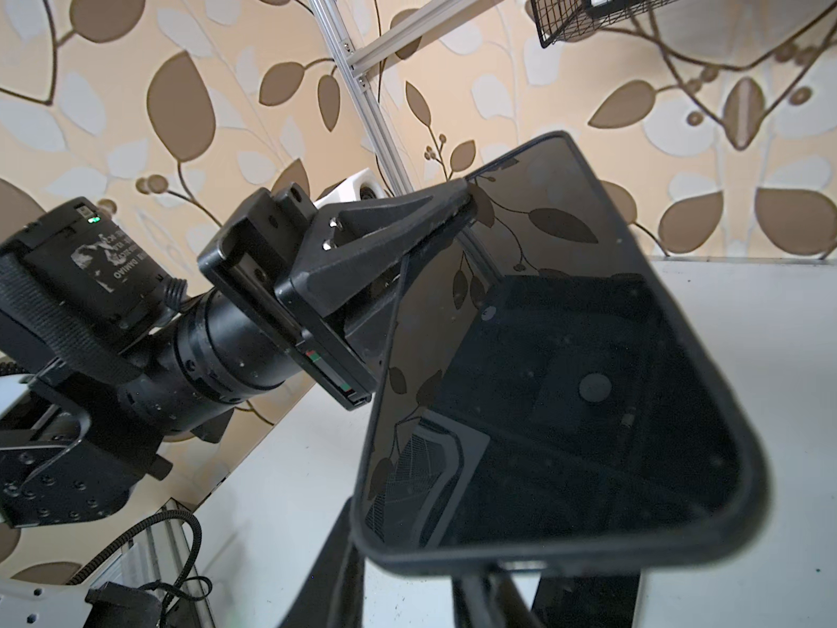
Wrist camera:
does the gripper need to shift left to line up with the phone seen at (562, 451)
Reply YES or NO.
NO
